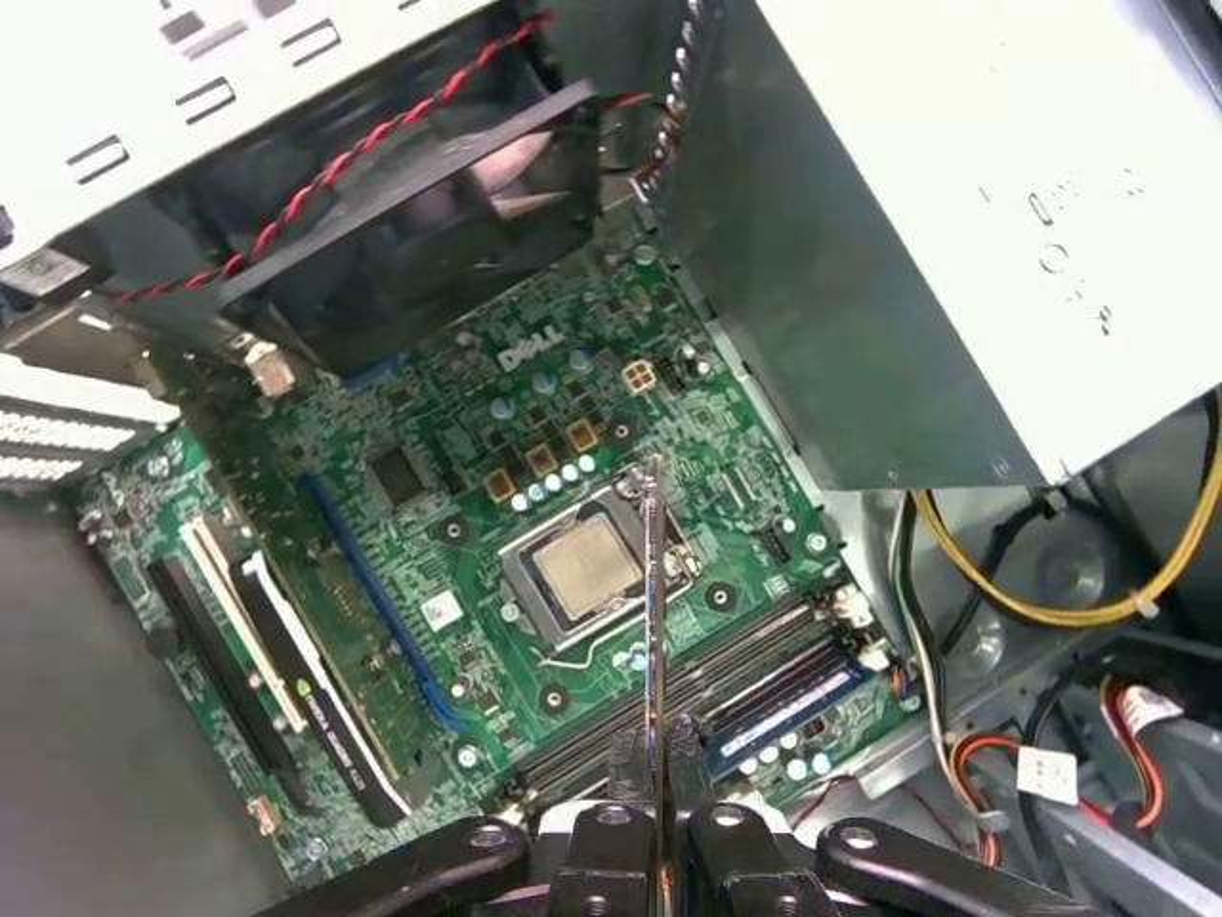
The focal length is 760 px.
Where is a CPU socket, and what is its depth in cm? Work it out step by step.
Position in the image: (575, 572)
Endpoints: (556, 517), (612, 621)
Apparent span = sqrt((612 - 556)^2 + (621 - 517)^2) = 118 px
True span ≈ 4.5 cm
Distance from the camera = focal length * true span / apparent span = 760 * 4.5 / 118 = 29.0 cm
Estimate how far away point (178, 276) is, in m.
0.170
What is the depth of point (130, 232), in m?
0.149
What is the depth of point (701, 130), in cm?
22.0
